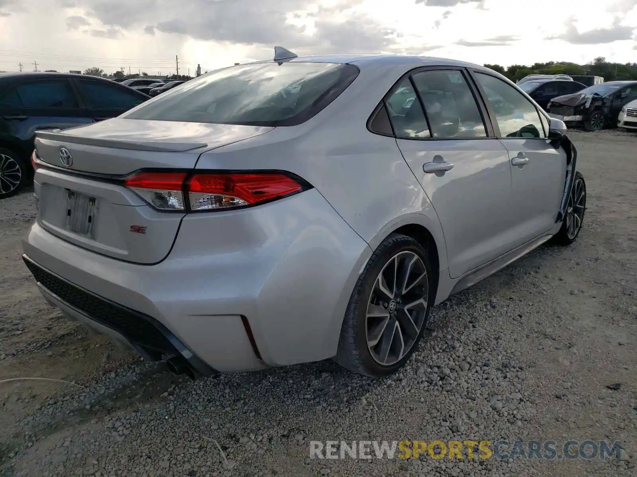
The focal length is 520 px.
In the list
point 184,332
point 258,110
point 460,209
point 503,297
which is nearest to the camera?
point 184,332

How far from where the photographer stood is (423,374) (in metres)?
2.77

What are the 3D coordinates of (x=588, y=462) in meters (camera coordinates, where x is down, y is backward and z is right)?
(0.93, -2.15, 1.12)

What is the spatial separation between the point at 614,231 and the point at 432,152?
3.46 meters

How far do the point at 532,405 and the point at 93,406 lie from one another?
210cm

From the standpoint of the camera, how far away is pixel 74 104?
6.87 meters

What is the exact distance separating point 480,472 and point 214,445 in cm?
112

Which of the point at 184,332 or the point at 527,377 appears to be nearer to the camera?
the point at 184,332

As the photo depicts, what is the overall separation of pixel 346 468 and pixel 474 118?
7.28ft

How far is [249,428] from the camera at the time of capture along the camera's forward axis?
2.37 m

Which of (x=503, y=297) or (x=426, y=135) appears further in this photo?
(x=503, y=297)

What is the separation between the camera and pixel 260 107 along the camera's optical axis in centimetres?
248

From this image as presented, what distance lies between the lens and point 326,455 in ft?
7.23

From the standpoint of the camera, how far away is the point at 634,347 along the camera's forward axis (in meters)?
3.04

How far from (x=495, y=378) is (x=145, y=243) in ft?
6.18

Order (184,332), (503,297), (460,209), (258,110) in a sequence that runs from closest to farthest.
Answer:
(184,332) → (258,110) → (460,209) → (503,297)

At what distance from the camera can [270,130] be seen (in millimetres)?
2189

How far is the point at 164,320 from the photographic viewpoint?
197cm

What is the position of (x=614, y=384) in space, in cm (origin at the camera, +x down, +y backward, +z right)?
(75, -267, 152)

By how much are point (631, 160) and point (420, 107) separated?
8.92 meters

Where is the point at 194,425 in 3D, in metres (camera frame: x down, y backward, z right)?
(0.86, -2.39, -0.57)

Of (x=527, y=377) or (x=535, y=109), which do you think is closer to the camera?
(x=527, y=377)

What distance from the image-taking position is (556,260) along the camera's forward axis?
4484 mm
